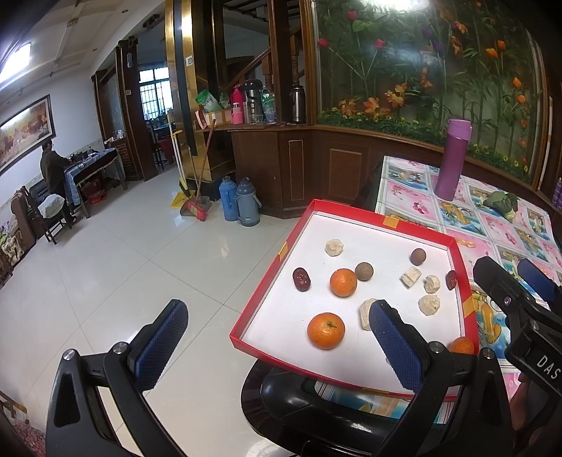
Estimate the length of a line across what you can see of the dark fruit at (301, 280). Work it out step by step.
Physical size ≈ 2.8 cm
Endpoints: (297, 267), (305, 290)
Size in pixels = √((305 − 297)² + (290 − 267)²) = 24 px
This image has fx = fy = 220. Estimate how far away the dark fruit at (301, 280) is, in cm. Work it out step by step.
Distance from the camera = focal length × physical size / size in pixels = 220 × 2.8 / 24 = 25.7 cm
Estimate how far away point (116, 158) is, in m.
2.495
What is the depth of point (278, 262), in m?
0.254
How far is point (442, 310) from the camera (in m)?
0.205
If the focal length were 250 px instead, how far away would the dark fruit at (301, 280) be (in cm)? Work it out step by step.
Distance from the camera = focal length × physical size / size in pixels = 250 × 2.8 / 24 = 29.2 cm
